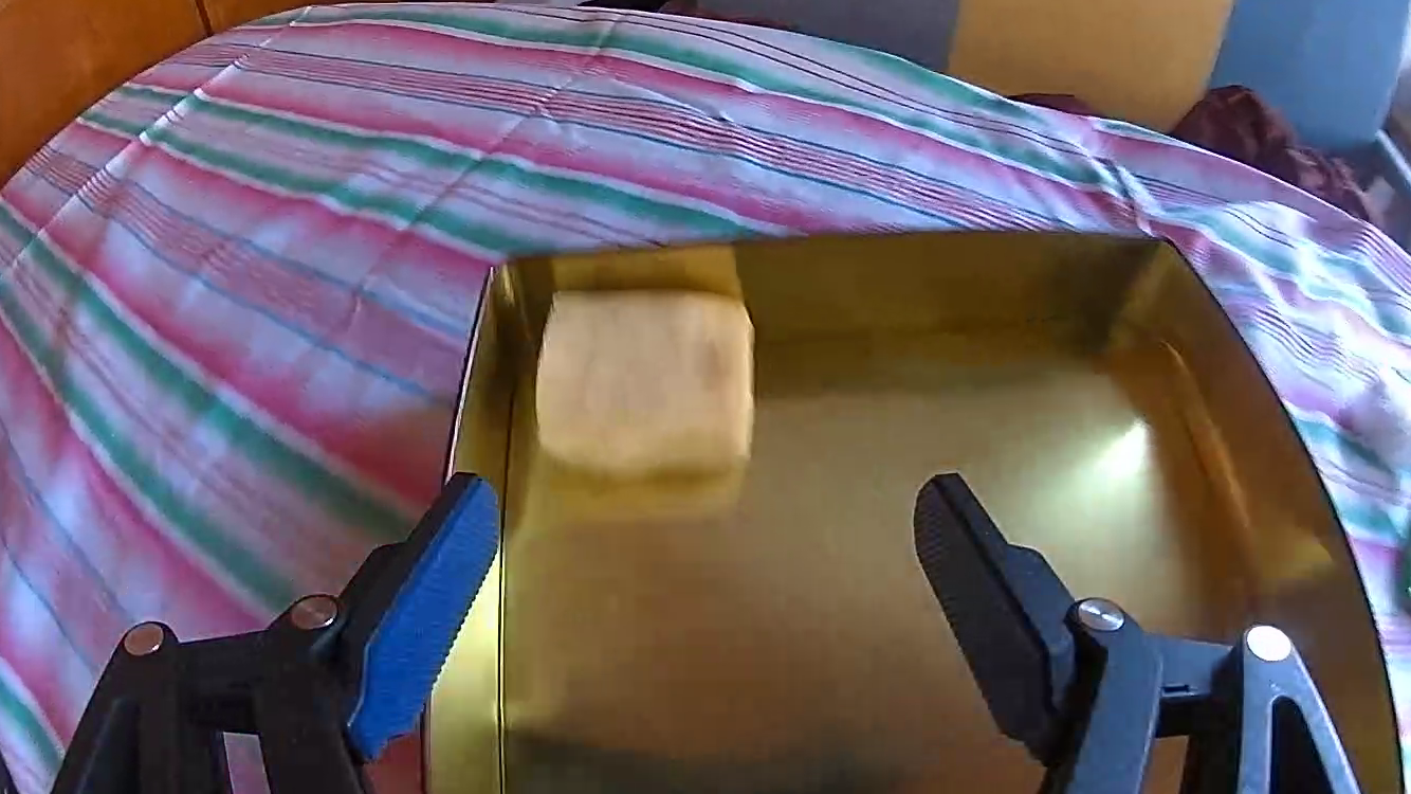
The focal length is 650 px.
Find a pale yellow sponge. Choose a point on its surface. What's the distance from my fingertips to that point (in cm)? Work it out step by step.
Where the fingertips would meet: at (704, 471), depth ≈ 13.1 cm
Pale yellow sponge: at (645, 381), depth ≈ 18.8 cm
Forward = object depth - fingertip depth = 18.8 - 13.1 = 5.7 cm
Right of the fingertips ≈ -1.7 cm
Down from the fingertips ≈ -1.1 cm
Distance = sqrt(forward^2 + right^2 + down^2) = sqrt(5.7^2 + (-1.7)^2 + (-1.1)^2) = 6.0 cm
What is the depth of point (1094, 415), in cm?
22.5
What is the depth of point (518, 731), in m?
0.149
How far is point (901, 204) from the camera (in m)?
0.308
